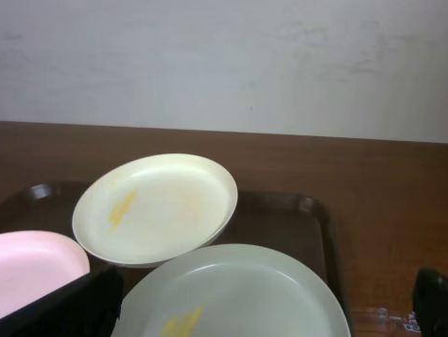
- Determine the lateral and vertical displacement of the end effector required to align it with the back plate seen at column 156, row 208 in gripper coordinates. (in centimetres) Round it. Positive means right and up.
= [-14, -13]
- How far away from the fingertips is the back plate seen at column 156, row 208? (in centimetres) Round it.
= 32
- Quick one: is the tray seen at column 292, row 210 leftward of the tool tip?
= No
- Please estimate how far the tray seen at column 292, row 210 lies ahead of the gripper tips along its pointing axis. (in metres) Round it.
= 0.27
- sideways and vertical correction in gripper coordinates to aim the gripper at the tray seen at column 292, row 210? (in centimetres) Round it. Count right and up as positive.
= [3, -15]
